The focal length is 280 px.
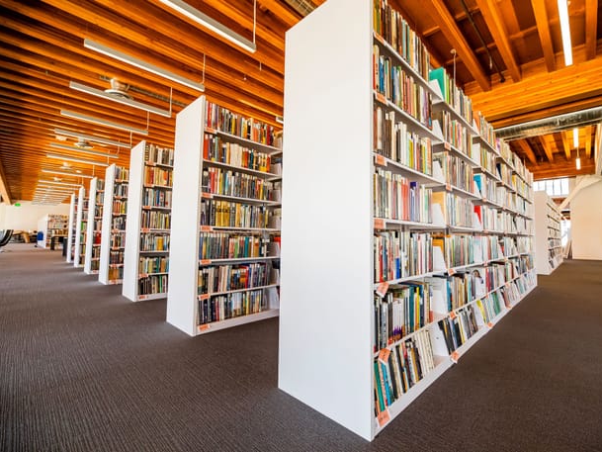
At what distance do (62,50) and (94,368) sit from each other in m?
4.49

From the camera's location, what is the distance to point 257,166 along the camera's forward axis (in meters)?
3.82

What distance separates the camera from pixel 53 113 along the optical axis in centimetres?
579

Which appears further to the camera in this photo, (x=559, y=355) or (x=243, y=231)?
(x=243, y=231)

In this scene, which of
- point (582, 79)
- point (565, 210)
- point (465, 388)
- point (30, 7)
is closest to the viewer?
point (465, 388)

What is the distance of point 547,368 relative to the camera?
239 centimetres

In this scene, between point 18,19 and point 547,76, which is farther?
point 547,76

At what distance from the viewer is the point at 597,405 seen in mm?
1874

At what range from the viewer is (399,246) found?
184cm

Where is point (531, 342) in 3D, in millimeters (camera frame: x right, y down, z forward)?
(2427, 1229, 2958)

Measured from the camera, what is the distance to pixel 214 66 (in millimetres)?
4481

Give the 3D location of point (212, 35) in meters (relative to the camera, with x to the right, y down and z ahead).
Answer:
(-1.22, -2.61, 3.81)

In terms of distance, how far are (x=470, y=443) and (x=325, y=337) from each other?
0.91 meters

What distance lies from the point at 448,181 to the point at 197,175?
103 inches

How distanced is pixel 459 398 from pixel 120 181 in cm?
686

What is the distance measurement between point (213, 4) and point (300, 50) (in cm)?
177

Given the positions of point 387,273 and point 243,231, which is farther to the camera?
point 243,231

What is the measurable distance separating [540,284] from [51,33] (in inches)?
395

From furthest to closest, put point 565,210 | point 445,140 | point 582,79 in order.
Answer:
1. point 565,210
2. point 582,79
3. point 445,140

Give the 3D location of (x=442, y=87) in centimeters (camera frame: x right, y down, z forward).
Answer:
(127, -124, 251)

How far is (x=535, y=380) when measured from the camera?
2193 mm

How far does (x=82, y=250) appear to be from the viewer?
324 inches

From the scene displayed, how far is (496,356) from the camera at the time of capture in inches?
102
